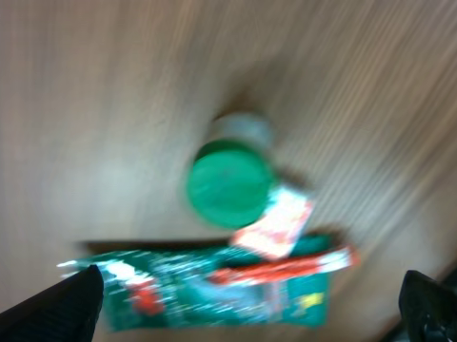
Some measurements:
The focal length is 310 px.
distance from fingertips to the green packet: 13 in
